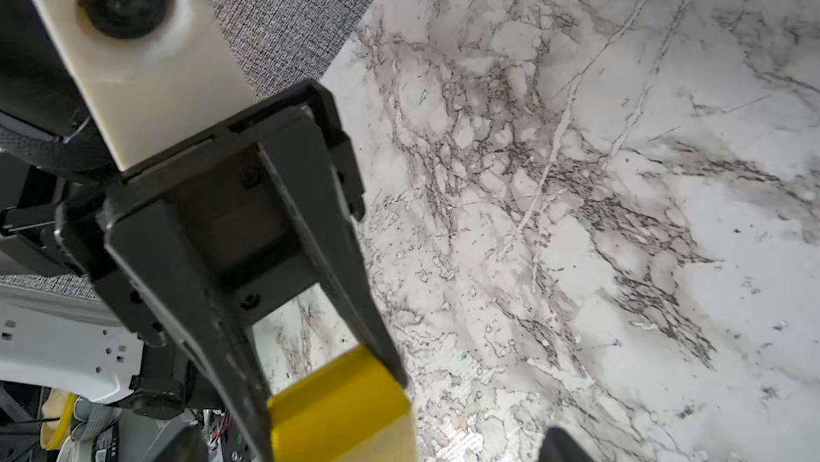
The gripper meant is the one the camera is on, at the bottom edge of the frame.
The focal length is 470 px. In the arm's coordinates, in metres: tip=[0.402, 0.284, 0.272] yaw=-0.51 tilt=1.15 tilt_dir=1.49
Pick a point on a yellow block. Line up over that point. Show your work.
Yellow block: pixel (344, 429)
Spot straight below the gripper: (689, 460)
Gap right in the image ≈ -0.011 m
Gap up in the image ≈ 0.004 m
Image right, in the arm's axes = (cos(yaw), sin(yaw)) = (cos(-0.51), sin(-0.51)) = (0.873, -0.488)
Image up, in the arm's axes = (-sin(yaw), cos(yaw)) = (0.488, 0.873)
Move = gap right × image right + gap up × image up = -0.011 × (0.873, -0.488) + 0.004 × (0.488, 0.873) = (-0.008, 0.009) m
New position = tip + move = (0.402, 0.284) + (-0.008, 0.009) = (0.394, 0.293) m
Distance to move = √((-0.008)² + 0.009²) = 0.012 m
Lined up already (within 0.02 m)? 0.012 < 0.02, so yes
